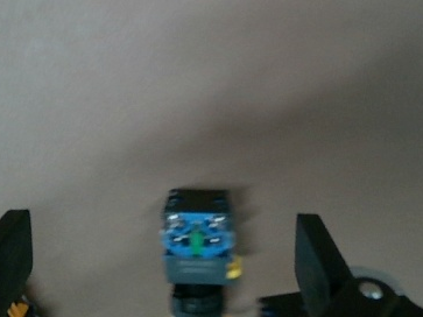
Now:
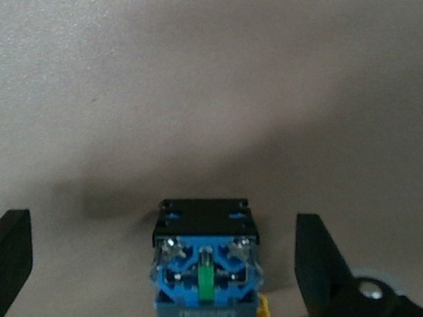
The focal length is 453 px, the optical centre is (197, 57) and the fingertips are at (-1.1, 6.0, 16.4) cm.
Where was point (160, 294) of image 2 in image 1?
[165, 250]
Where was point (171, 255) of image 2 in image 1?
[174, 225]
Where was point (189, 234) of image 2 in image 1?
[186, 212]
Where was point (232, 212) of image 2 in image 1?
[216, 199]
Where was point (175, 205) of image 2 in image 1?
[178, 193]
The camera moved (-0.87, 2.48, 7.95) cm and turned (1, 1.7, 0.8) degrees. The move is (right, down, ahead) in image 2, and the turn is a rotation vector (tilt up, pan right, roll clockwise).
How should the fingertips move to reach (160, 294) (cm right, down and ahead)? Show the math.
Same point in image 1: (165, 250)
Lens distortion: small
Without the rotation = (165, 250) rotated by (-1, -1.7, -0.8) degrees = (154, 260)
Disparity in y = 260 - 294 = -34 px
Pixels from centre = 260 - 57 = 203 px
Depth = (focal length * move down - pixels from centre * move ahead) / disparity = (453 * 2.48 - 203 * 7.95) / (-34) = (1123.44 - 1613.85) / (-34) = -490.41 / (-34) = 14.4 cm
Right of the camera = (x - centre x) * depth / focal length = (160 - 197) * 14.4 / 453 = -1.2 cm
Down from the camera = (y - centre y) * depth / focal length = (294 - 57) * 14.4 / 453 = 7.5 cm
From the fingertips = (right, down, depth) - fingertips = (-1.2, 7.5, 14.4) - (-1.1, 6.0, 16.4) = (-0.1, 1.5, -2.0) cm
If I closed now, would that point be between the fingertips? maybe
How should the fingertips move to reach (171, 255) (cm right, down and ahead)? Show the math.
Same point in image 1: (174, 225)
Lens distortion: small
Without the rotation = (174, 225) rotated by (-1, -1.7, -0.8) degrees = (163, 235)
Disparity in y = 235 - 255 = -20 px
Pixels from centre = 235 - 57 = 178 px
Depth = (focal length * move down - pixels from centre * move ahead) / disparity = (453 * 2.48 - 178 * 7.95) / (-20) = (1123.44 - 1415.1) / (-20) = -291.66 / (-20) = 14.6 cm
Right of the camera = (x - centre x) * depth / focal length = (171 - 197) * 14.6 / 453 = -0.8 cm
Down from the camera = (y - centre y) * depth / focal length = (255 - 57) * 14.6 / 453 = 6.4 cm
From the fingertips = (right, down, depth) - fingertips = (-0.8, 6.4, 14.6) - (-1.1, 6.0, 16.4) = (0.3, 0.4, -1.8) cm
If I closed now, would that point be between the fingertips? yes
